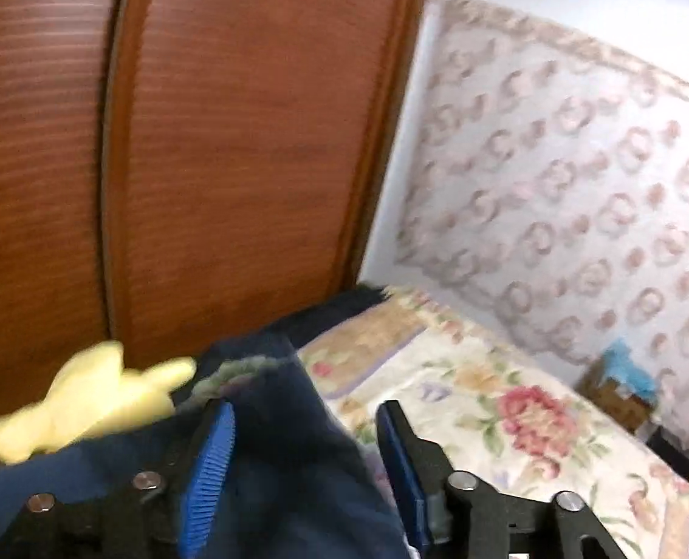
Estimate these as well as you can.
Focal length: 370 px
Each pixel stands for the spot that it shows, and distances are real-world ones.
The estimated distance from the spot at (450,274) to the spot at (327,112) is 109 centimeters.
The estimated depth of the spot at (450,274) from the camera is 177 centimeters.
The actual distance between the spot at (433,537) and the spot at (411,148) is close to 187 centimeters.
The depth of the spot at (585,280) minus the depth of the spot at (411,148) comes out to -40 centimeters.
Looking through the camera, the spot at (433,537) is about 7 centimeters away.
